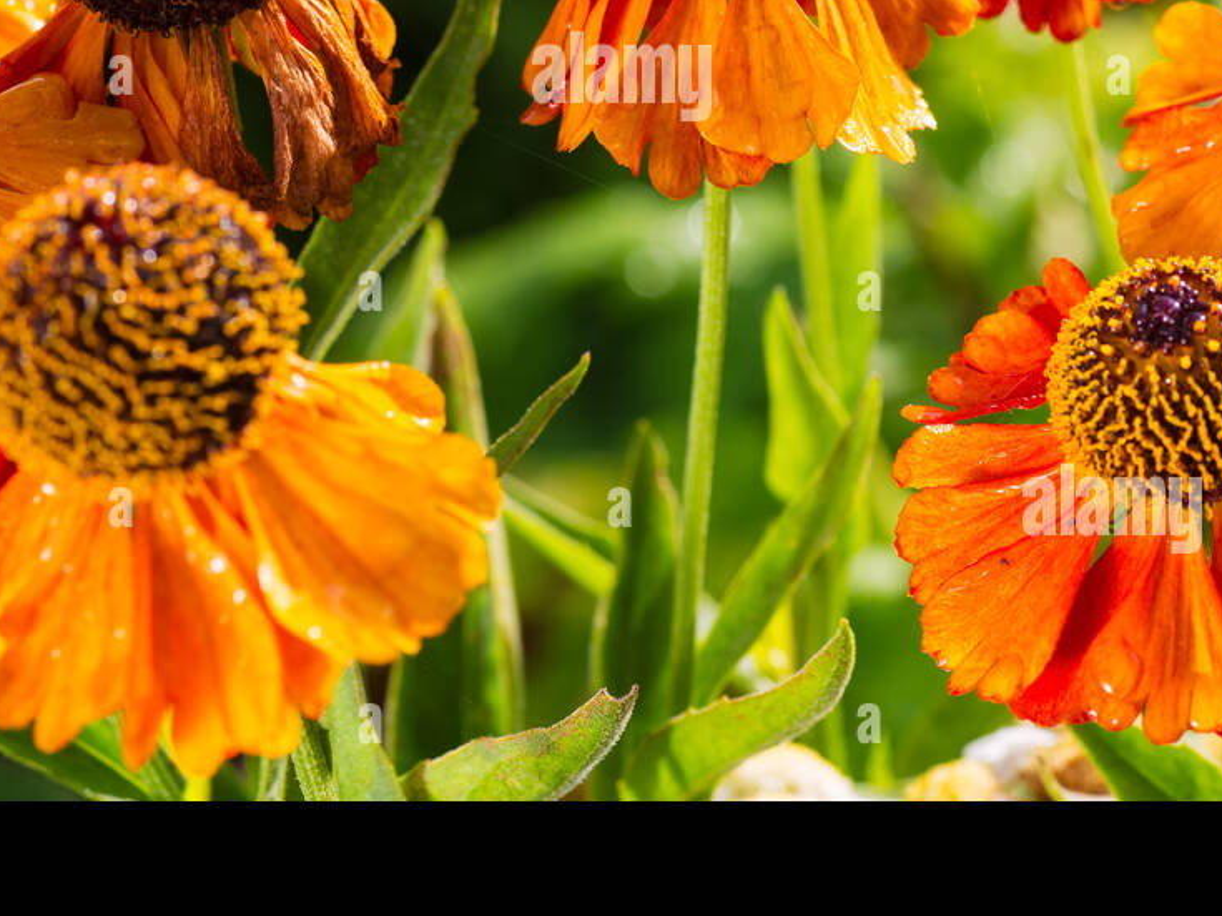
A grasp on the green stem near x=700, y=436 requires a jaw opening of about 0.2 centimetres.
In camera coordinates, the lance-shaped leaf near x=408, y=158 has a depth of 23.3 centimetres.
The distance from the camera to the orange flower near x=1191, y=504 comes out to 21.7 centimetres.
The z-distance from the camera to the green stem near x=700, y=436 is 23.7 centimetres.
Along the camera's viewing axis, the green leaf near x=499, y=584 is 26.8 centimetres out.
